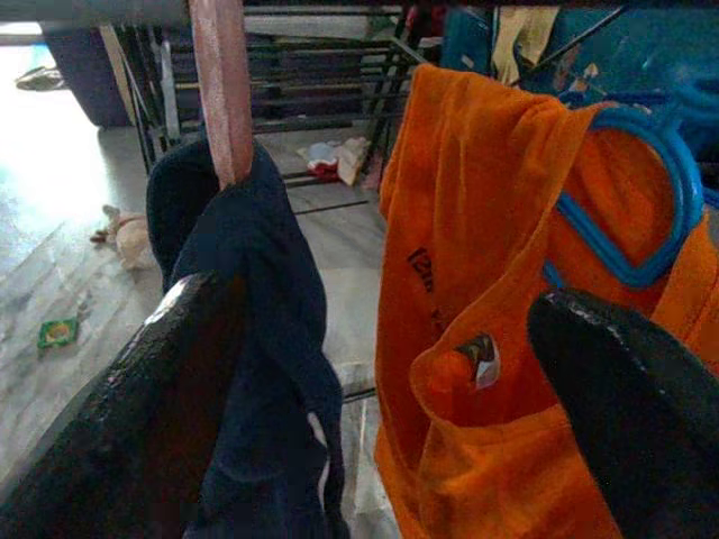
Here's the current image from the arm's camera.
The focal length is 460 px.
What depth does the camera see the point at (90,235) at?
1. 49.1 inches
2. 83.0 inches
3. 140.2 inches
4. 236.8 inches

1

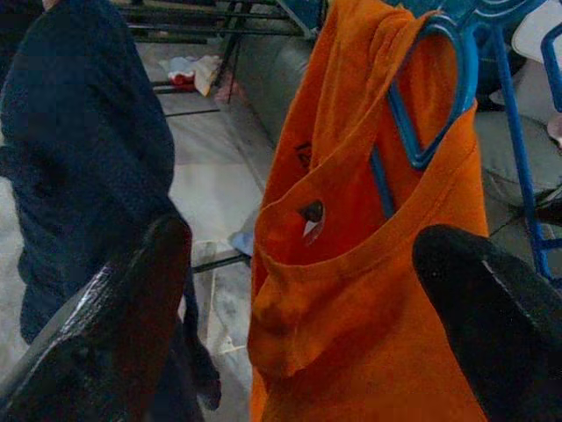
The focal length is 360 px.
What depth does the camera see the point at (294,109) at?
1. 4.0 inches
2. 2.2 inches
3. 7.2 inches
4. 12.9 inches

4

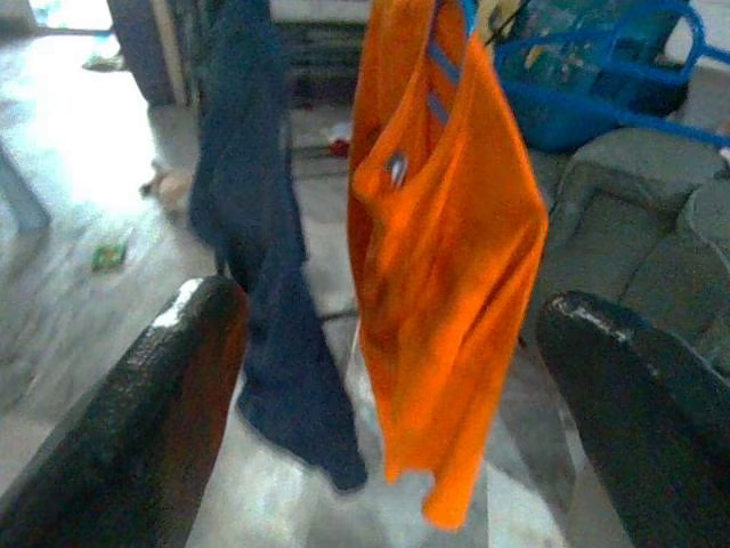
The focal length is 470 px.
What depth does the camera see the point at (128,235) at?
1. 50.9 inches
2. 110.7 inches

1

